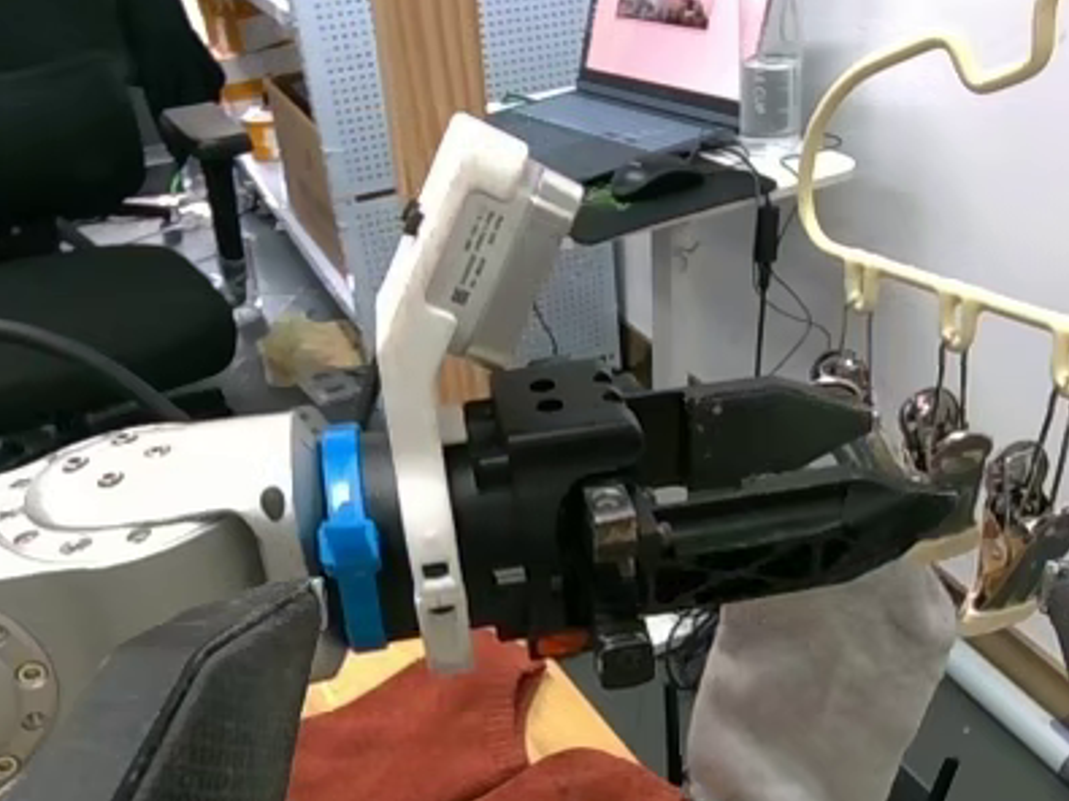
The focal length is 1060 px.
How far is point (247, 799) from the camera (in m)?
0.084
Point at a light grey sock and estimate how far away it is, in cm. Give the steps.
Pixel: (824, 696)
Opposite edges: (708, 660), (913, 737)
Size in pixels = sqrt((913 - 708)^2 + (737 - 660)^2) = 219 px
True size ≈ 7.3 cm
Distance = focal length * true size / size in pixels = 1060 * 7.3 / 219 = 35.3 cm
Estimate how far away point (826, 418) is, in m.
0.288
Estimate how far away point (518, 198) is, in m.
0.217
